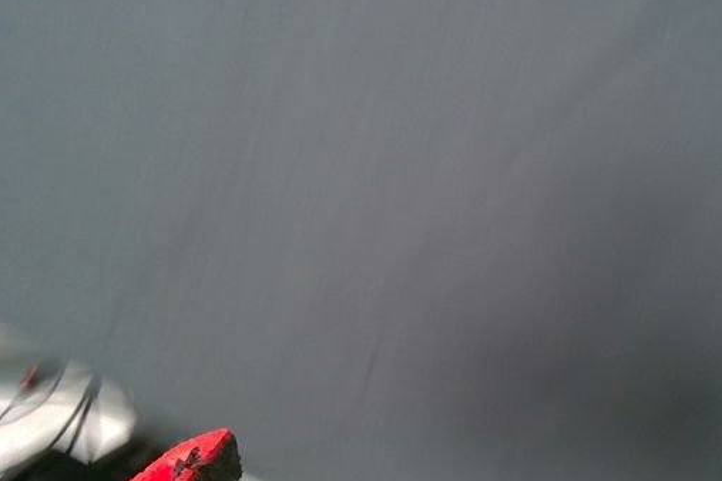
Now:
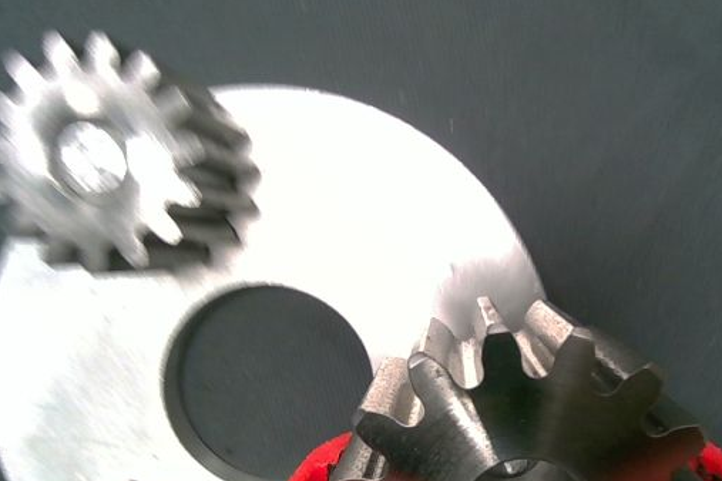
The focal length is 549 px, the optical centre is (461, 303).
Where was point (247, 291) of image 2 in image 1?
out of view
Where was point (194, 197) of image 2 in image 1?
out of view
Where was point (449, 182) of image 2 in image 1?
out of view
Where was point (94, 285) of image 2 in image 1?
out of view
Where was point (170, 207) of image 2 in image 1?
out of view
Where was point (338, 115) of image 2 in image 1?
out of view
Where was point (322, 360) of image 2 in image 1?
out of view
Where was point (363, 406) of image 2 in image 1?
moved
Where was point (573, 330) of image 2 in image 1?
moved
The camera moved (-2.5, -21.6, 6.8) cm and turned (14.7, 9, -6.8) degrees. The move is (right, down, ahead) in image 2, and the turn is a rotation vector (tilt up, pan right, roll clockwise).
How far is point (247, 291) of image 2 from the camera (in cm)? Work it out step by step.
Match in image 1: out of view, so can't triangulate
Depth by eye ~ 12.9 cm
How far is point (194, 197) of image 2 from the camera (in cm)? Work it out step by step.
Match in image 1: out of view, so can't triangulate
Depth by eye ~ 10.1 cm
